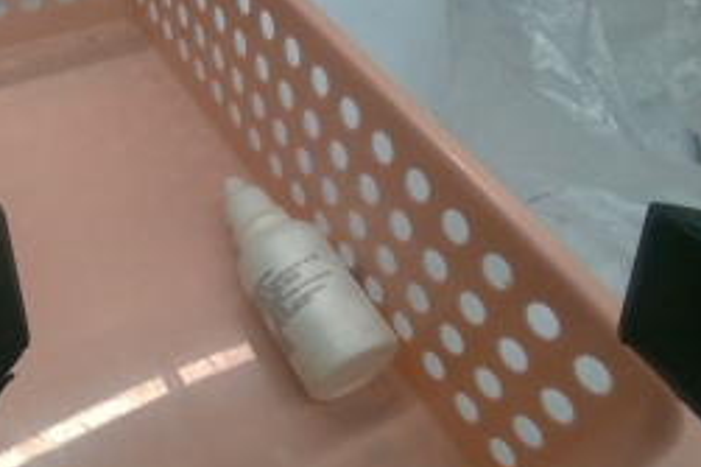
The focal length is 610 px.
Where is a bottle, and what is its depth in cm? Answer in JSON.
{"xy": [308, 295], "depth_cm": 17.7}
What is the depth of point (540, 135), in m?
0.271
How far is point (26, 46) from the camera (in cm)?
26.9
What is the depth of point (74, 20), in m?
0.274
